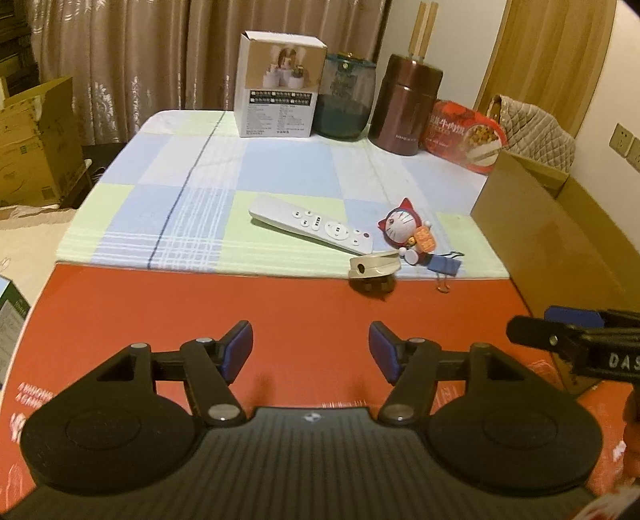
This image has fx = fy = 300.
the depth at the cream plug adapter at [373, 268]?
A. 14.5 centimeters B. 27.7 centimeters

B

the depth at the white remote control at [312, 224]?
A. 19.7 centimeters B. 33.6 centimeters

B

the depth at the spot at [141, 297]?
A. 24.9 centimeters B. 11.4 centimeters

A

the depth at the red instant-meal bowl at [463, 136]?
A. 558.6 centimeters B. 55.7 centimeters C. 120.1 centimeters D. 259.0 centimeters

B

the depth at the brown metal canister at [407, 104]?
A. 49.1 centimeters B. 98.2 centimeters

A

the depth at the table at [120, 312]?
A. 23.1 centimeters B. 14.0 centimeters C. 38.1 centimeters

A

hey which is further back, the white product carton at [280, 88] or the checked cloth at [200, 188]
A. the checked cloth B. the white product carton

B

